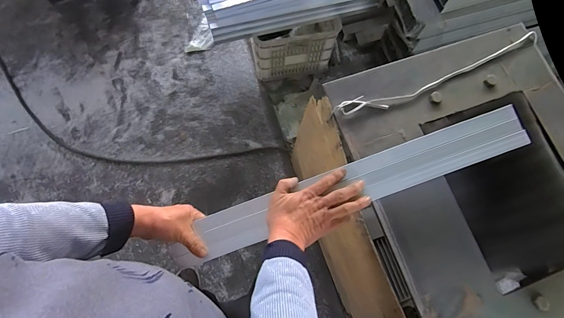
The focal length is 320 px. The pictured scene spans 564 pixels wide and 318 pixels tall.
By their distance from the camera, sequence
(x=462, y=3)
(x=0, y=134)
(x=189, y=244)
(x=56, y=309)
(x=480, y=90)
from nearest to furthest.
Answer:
(x=56, y=309), (x=189, y=244), (x=480, y=90), (x=462, y=3), (x=0, y=134)

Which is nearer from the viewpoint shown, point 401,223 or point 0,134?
point 401,223

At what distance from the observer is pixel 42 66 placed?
1.563 meters

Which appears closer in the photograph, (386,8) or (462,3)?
(462,3)

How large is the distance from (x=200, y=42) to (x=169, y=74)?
0.227m

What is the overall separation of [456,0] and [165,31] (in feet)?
4.333

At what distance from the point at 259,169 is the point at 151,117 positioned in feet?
1.861

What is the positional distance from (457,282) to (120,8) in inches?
73.43

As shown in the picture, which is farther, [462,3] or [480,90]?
[462,3]

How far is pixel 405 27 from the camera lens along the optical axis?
1239 mm

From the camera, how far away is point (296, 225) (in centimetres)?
54.3

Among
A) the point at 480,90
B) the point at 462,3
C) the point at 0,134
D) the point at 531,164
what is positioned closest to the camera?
the point at 531,164

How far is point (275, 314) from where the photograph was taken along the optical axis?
15.48 inches

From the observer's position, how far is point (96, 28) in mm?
1621

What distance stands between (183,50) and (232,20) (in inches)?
19.82

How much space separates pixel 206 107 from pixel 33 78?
846 millimetres

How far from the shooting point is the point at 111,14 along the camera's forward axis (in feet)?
5.415

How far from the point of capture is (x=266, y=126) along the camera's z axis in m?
1.546

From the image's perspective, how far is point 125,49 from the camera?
63.13 inches

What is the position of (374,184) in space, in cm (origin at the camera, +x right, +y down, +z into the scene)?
(17.1, 4.8, 59.4)

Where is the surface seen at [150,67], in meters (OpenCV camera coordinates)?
(-0.650, -0.448, 1.579)

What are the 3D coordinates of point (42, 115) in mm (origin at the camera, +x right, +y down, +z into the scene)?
(-1126, -204, 1506)

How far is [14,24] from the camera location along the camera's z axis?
1.660 m
